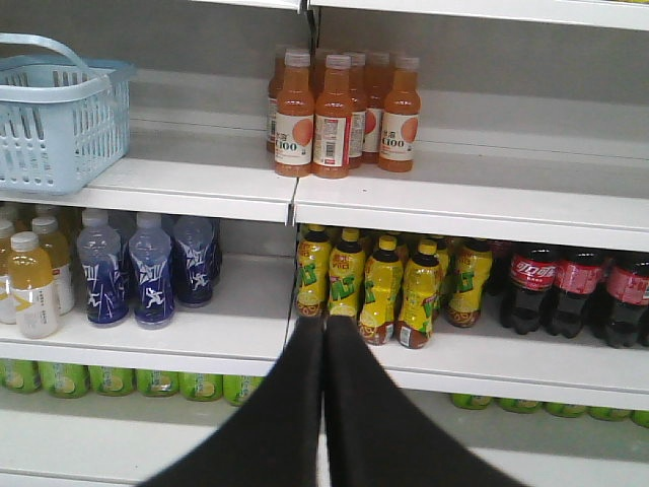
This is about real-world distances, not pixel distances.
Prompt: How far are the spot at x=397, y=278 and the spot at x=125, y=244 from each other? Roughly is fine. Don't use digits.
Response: Forty-nine centimetres

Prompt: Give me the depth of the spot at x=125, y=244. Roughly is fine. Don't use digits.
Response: Ninety-one centimetres

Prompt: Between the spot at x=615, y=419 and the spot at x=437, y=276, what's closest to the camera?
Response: The spot at x=437, y=276

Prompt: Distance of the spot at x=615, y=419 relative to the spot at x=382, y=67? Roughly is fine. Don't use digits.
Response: Ninety-two centimetres

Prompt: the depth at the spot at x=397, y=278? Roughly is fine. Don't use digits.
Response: Eighty-seven centimetres

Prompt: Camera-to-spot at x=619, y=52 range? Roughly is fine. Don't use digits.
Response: Ninety-six centimetres

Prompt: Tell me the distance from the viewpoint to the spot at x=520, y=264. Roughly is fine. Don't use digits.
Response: Ninety-four centimetres

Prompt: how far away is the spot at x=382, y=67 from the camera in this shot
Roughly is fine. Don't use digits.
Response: Eighty-nine centimetres

